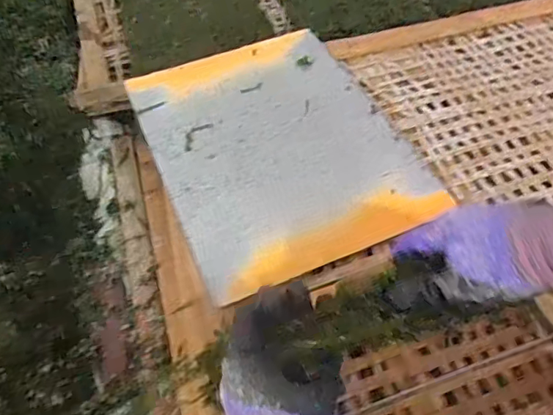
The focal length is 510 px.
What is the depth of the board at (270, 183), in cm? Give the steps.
Endpoints: (201, 276), (439, 181)
True span ≈ 31.7 cm
Span in the image = √((439 − 201)² + (276 − 181)²) = 256 px
Distance = focal length × true span ÷ span in the image = 510 × 31.7 ÷ 256 = 63.2 cm
